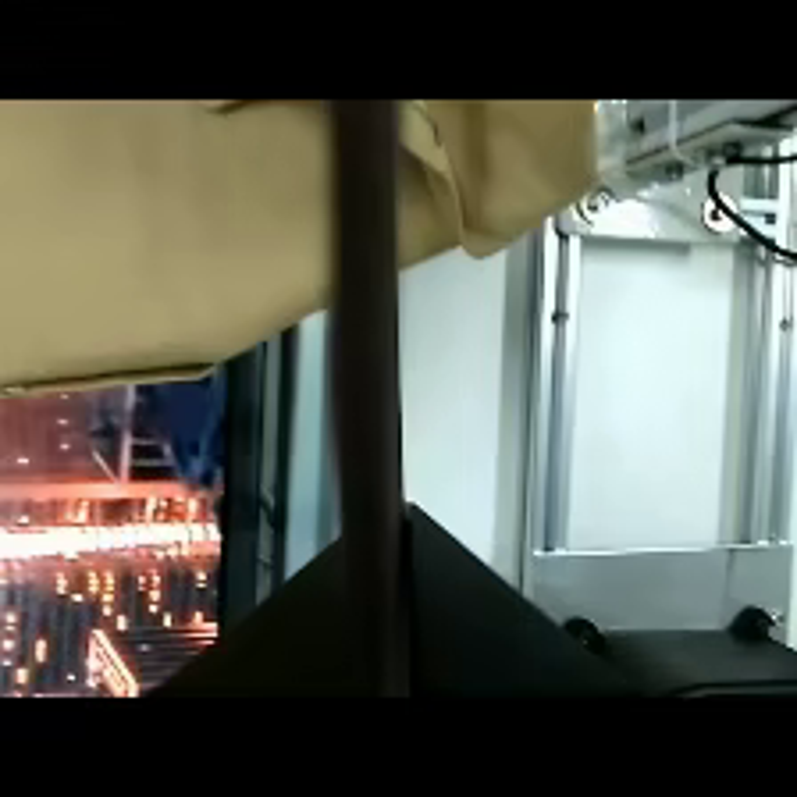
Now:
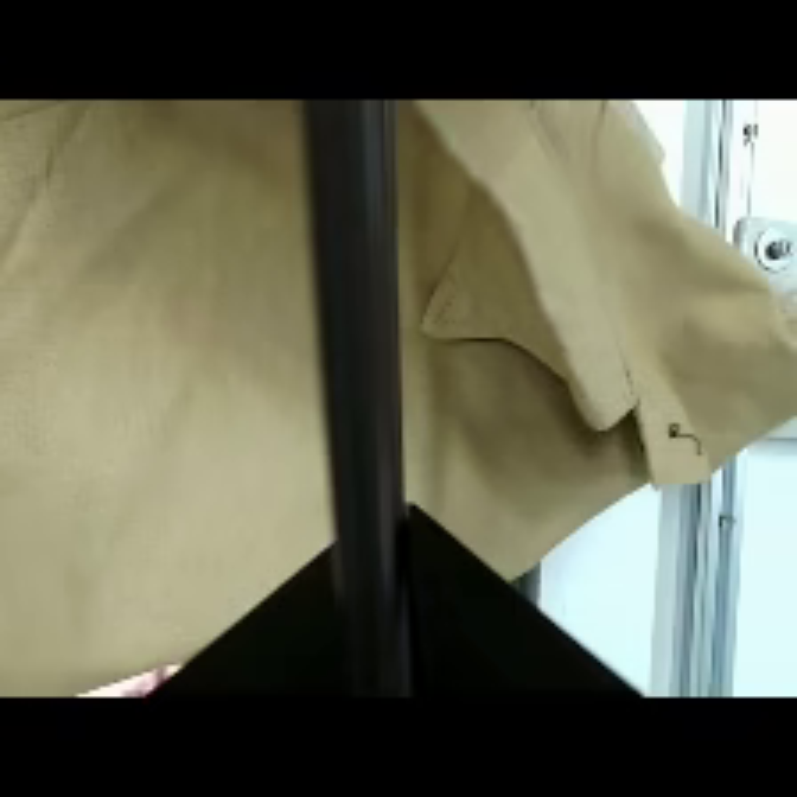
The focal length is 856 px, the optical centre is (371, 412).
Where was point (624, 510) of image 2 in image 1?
[464, 304]
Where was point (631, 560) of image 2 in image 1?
[473, 351]
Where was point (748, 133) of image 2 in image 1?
out of view
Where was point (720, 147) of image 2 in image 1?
out of view
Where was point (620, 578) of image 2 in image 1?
[462, 367]
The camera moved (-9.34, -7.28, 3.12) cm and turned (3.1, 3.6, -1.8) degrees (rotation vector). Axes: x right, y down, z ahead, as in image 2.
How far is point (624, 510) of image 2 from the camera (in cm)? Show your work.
Same point in image 1: (464, 304)
Lens distortion: small
With the camera's turn undone = (464, 304) rotated by (-3.1, -3.6, 1.8) degrees = (412, 353)
Disparity in x = 412 − 624 = -212 px
Pixels from centre = 412 − 371 = 41 px
Depth = (focal length × move right − pixels from centre × move ahead) / disparity = (856 × (-9.34) − 41 × 3.12) / (-212) = (-7995.04 − 127.92) / (-212) = -8122.96 / (-212) = 38.3 cm
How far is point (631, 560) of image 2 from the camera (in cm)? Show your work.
Same point in image 1: (473, 351)
Lens distortion: small
With the camera's turn undone = (473, 351) rotated by (-3.1, -3.6, 1.8) degrees = (420, 400)
Disparity in x = 420 − 631 = -211 px
Pixels from centre = 420 − 371 = 49 px
Depth = (focal length × move right − pixels from centre × move ahead) / disparity = (856 × (-9.34) − 49 × 3.12) / (-211) = (-7995.04 − 152.88) / (-211) = -8147.92 / (-211) = 38.6 cm
